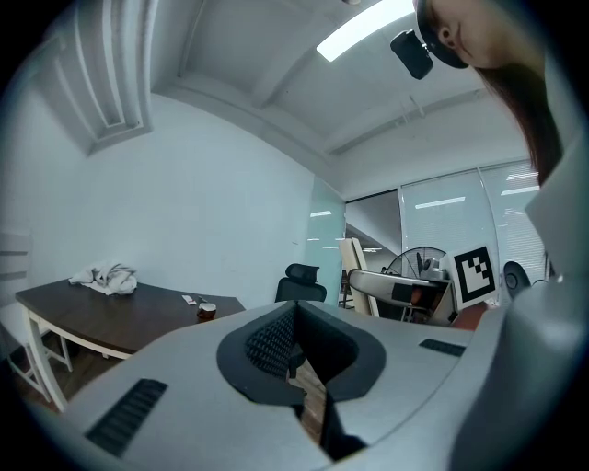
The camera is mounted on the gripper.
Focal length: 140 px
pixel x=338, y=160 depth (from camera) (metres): 3.2
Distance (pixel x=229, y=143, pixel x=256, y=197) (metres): 0.7
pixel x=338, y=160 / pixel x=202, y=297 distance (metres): 3.7
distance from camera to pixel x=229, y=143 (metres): 1.4
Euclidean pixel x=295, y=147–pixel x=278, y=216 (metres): 1.6
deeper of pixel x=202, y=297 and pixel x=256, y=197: pixel x=256, y=197
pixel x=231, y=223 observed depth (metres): 1.3
